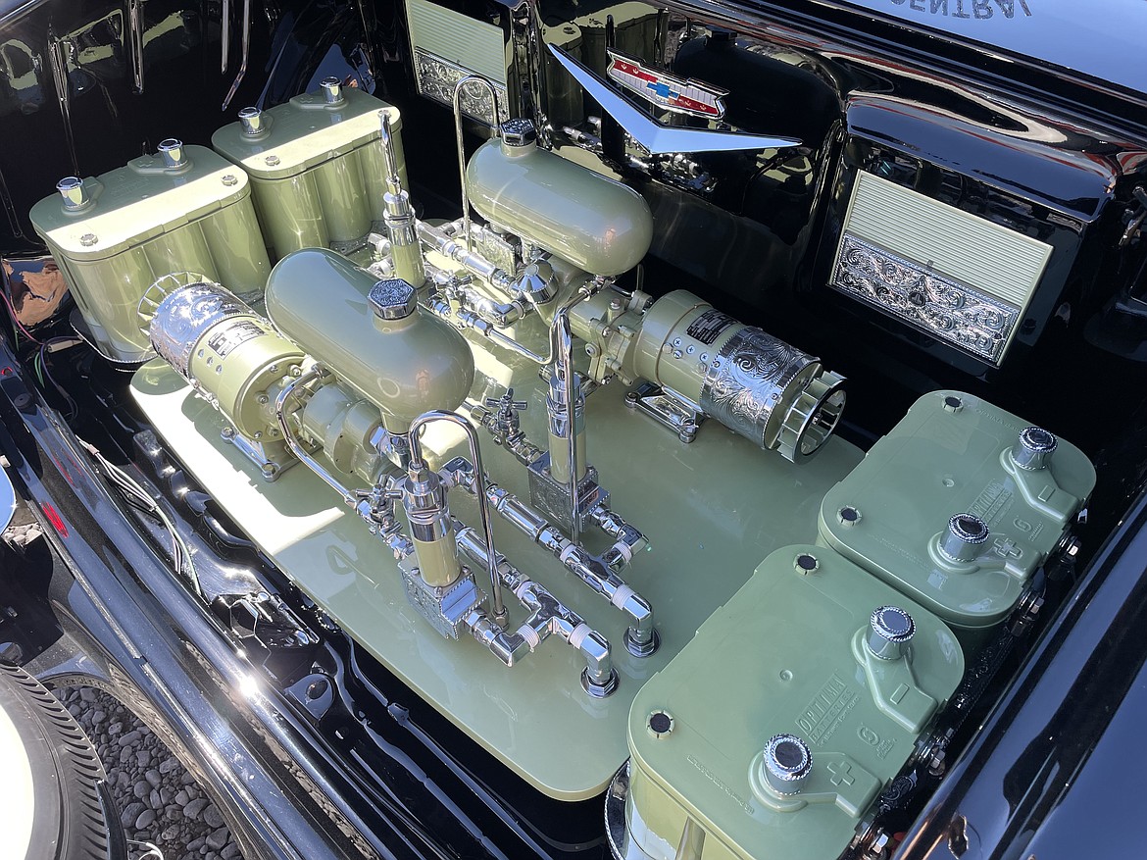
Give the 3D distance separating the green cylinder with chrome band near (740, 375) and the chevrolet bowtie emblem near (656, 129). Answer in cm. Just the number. 32.6
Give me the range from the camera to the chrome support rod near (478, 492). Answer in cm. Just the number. 124.8
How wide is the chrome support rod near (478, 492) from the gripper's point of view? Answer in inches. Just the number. 2.9
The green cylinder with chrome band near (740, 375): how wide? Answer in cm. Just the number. 12.3
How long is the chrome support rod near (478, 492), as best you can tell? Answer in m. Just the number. 0.217
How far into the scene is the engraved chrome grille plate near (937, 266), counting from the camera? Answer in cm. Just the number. 135.9
